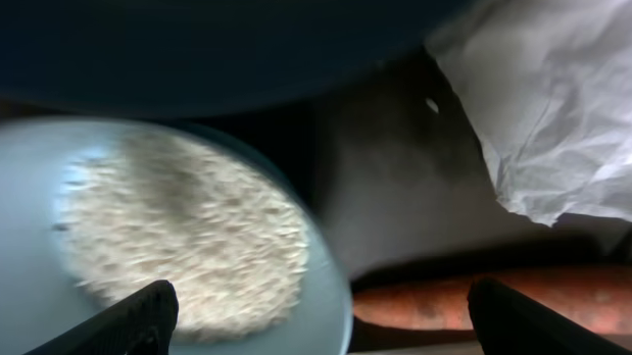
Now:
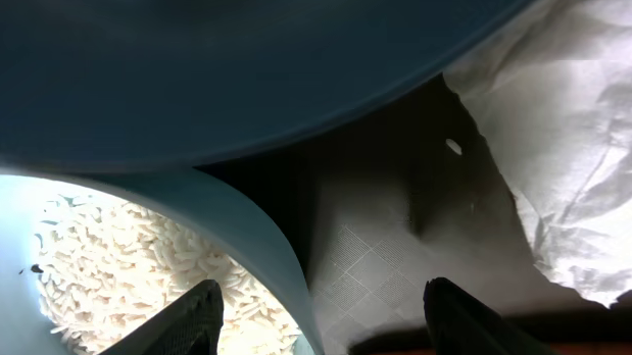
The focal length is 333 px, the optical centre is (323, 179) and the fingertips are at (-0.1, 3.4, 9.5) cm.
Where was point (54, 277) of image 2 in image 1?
[79, 235]
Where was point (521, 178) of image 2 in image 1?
[486, 125]
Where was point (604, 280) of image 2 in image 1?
[548, 204]
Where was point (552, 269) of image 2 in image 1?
[510, 201]
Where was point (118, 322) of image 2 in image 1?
[146, 271]
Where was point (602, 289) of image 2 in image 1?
[546, 212]
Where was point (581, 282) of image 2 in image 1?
[531, 208]
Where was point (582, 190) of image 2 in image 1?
[532, 133]
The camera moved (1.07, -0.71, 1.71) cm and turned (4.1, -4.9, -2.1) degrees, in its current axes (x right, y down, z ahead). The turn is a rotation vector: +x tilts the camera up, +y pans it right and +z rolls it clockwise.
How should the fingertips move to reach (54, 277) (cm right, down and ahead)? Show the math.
Match in image 1: (79, 235)
Lens distortion: small
With the camera's turn undone = (79, 235) rotated by (-4.1, 4.9, 2.1) degrees = (115, 248)
Disparity in x = 115 − 54 = 61 px
Pixels from centre = 115 − 323 = -208 px
Depth = (focal length × move right − pixels from centre × move ahead) / disparity = (333 × 1.07 − (-208) × 1.71) / 61 = (356.31 − (-355.68)) / 61 = 711.99 / 61 = 11.7 cm
Right of the camera ≈ -9.6 cm
Down from the camera ≈ 3.5 cm
From the fingertips = (right, down, depth) − fingertips = (-9.6, 3.5, 11.7) − (-0.1, 3.4, 9.5) = (-9.5, 0.1, 2.2) cm
Between the fingers? no
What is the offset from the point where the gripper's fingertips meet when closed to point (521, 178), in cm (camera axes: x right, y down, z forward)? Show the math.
Match in image 1: (486, 125)
Lens distortion: small
With the camera's turn undone = (486, 125) rotated by (-4.1, 4.9, 2.1) degrees = (523, 154)
Disparity in y = 154 − 178 = -24 px
Pixels from centre = 154 − 179 = -25 px
Depth = (focal length × move down − pixels from centre × move ahead) / disparity = (333 × (-0.71) − (-25) × 1.71) / (-24) = (-236.43 − (-42.75)) / (-24) = -193.68 / (-24) = 8.1 cm
Right of the camera = (x − centre x) × depth / focal length = (521 − 323) × 8.1 / 333 = 4.8 cm
Down from the camera = (y − centre y) × depth / focal length = (178 − 179) × 8.1 / 333 = 0.0 cm
From the fingertips = (right, down, depth) − fingertips = (4.8, 0.0, 8.1) − (-0.1, 3.4, 9.5) = (4.9, -3.4, -1.4) cm
Between the fingers? no
